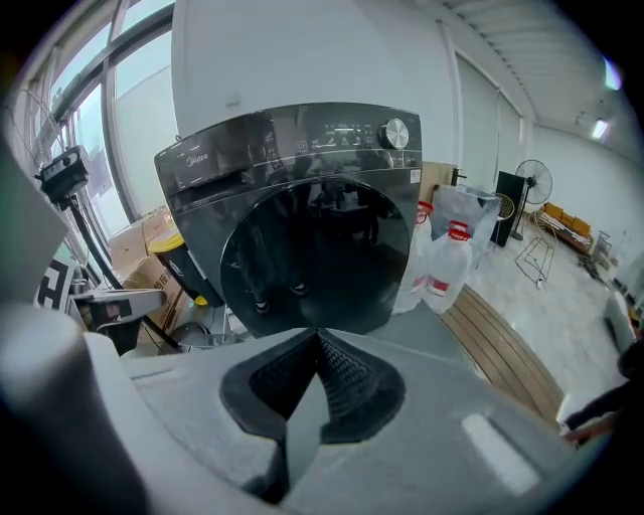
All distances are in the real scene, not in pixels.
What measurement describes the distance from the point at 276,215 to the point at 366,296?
1.275ft

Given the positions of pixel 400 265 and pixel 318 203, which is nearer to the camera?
pixel 318 203

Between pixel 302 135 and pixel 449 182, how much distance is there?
67.34 inches

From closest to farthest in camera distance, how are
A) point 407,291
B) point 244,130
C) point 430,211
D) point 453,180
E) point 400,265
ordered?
point 244,130 → point 400,265 → point 430,211 → point 407,291 → point 453,180

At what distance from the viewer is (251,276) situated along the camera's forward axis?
33.2 cm

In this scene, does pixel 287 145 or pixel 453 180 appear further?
pixel 453 180

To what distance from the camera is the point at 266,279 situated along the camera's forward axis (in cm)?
34.9

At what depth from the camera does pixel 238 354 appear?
6.6 cm

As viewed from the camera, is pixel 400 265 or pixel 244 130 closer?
pixel 244 130

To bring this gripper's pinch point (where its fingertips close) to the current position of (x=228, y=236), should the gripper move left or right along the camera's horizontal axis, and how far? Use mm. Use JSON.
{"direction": "left", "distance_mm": 178}

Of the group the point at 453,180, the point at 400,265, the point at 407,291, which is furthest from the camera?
the point at 453,180

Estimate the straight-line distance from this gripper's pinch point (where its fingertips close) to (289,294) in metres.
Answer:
0.300

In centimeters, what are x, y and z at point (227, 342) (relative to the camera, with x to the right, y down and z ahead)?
(-46.8, 44.6, 63.8)

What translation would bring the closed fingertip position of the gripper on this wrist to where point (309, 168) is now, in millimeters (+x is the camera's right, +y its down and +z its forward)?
(-12, -209, 144)

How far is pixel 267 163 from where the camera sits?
0.230 meters

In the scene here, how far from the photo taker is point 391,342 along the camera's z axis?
607mm

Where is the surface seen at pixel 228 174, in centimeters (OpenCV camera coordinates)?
(-16.0, -14.1, 22.4)

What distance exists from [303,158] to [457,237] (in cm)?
78.2

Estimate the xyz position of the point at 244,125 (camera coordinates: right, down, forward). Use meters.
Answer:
(-0.126, -0.215, 0.189)

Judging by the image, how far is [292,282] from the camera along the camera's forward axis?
1.229 ft

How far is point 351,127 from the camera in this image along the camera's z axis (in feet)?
0.746

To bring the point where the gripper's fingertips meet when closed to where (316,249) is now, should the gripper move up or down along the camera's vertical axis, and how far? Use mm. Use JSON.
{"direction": "up", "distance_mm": 64}

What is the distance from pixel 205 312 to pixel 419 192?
4.109 feet

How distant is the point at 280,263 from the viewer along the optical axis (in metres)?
0.337

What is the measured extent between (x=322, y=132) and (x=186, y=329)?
1.174 metres

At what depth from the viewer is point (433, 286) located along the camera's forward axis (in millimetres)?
713

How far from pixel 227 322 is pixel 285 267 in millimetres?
695
